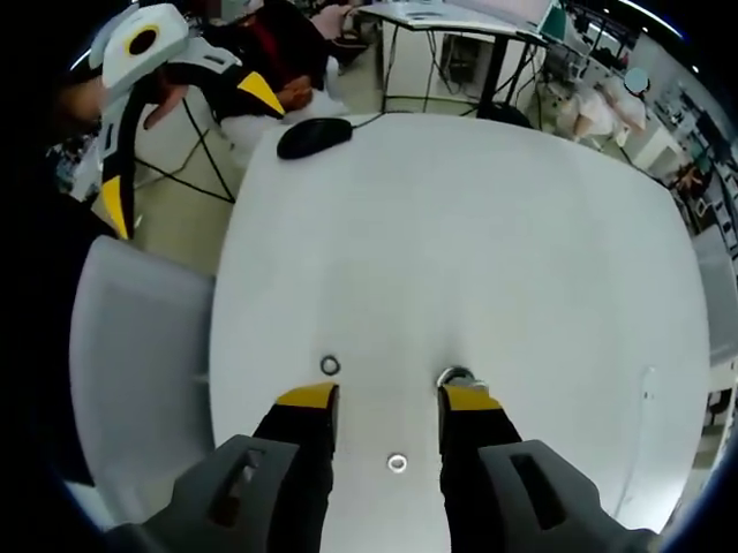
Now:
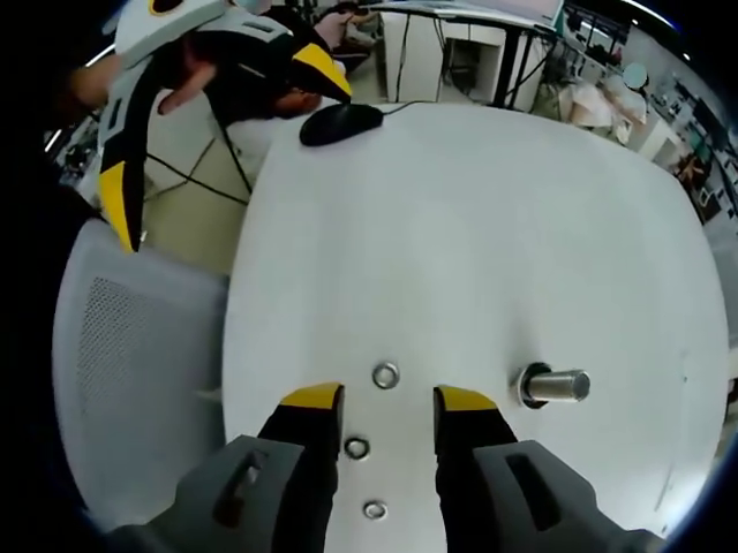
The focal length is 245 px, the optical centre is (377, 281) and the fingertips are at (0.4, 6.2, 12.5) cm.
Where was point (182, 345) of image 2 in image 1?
[176, 336]
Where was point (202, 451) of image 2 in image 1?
[189, 422]
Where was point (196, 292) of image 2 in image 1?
[186, 291]
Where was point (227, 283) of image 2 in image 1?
[214, 284]
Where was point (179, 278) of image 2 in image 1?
[173, 280]
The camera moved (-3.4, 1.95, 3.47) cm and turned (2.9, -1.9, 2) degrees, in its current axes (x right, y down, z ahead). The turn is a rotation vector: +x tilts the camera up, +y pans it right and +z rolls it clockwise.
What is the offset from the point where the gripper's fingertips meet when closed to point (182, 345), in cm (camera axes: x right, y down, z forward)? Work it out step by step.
In image 1: (176, 336)
Lens distortion: too large to triangulate
Depth ≈ 16.1 cm
Right of the camera ≈ -17.3 cm
Down from the camera ≈ 5.6 cm
Offset = (right, down, depth) - fingertips = (-17.3, 5.6, 16.1) - (0.4, 6.2, 12.5) = (-17.7, -0.6, 3.6) cm
Between the fingers? no
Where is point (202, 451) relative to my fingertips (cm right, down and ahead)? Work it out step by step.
In image 1: (189, 422)
Lens distortion: too large to triangulate
Depth ≈ 14.0 cm
Right of the camera ≈ -16.2 cm
Down from the camera ≈ 15.7 cm
Offset = (right, down, depth) - fingertips = (-16.2, 15.7, 14.0) - (0.4, 6.2, 12.5) = (-16.6, 9.5, 1.5) cm
Between the fingers? no
